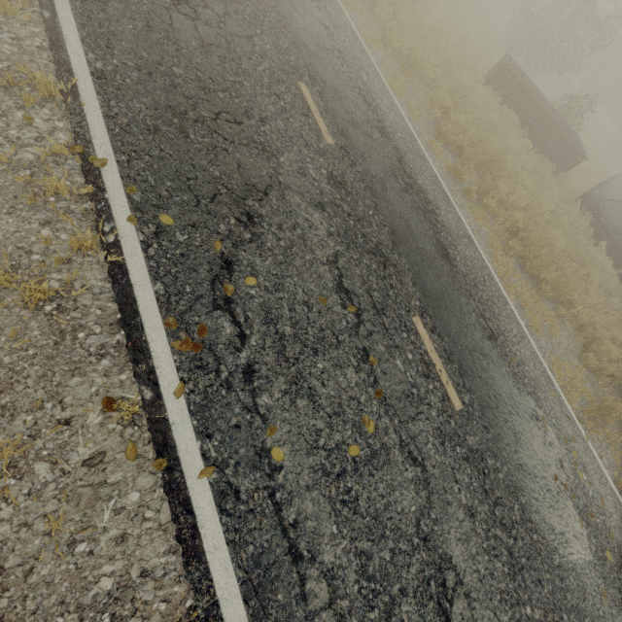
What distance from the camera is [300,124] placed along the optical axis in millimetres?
5449

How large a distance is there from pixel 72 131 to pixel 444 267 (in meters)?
5.98

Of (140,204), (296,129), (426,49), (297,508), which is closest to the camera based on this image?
(297,508)

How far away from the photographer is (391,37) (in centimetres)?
983

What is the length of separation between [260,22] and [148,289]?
628cm

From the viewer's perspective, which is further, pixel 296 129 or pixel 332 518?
pixel 296 129

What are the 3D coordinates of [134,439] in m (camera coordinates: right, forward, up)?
(-1.53, 2.70, -1.12)

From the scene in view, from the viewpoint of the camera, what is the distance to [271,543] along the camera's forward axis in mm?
2783

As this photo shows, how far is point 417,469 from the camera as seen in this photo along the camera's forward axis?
12.5 ft

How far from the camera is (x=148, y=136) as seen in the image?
384 centimetres

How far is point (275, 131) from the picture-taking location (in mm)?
5023

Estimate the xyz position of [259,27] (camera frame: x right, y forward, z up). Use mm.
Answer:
(-1009, 6035, 5498)

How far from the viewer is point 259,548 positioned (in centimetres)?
273

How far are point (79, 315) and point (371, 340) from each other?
3307 mm

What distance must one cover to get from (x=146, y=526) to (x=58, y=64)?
16.9 feet

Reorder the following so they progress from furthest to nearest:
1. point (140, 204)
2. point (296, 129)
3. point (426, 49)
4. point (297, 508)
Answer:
1. point (426, 49)
2. point (296, 129)
3. point (140, 204)
4. point (297, 508)

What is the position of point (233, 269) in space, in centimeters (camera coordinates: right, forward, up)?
(-91, 367, 49)

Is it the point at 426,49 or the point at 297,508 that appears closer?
the point at 297,508

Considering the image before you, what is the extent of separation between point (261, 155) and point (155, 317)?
2.96m

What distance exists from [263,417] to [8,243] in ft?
9.40

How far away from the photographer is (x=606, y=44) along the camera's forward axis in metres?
18.2

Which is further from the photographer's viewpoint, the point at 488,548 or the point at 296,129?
the point at 296,129

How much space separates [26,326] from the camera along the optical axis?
2.67 meters
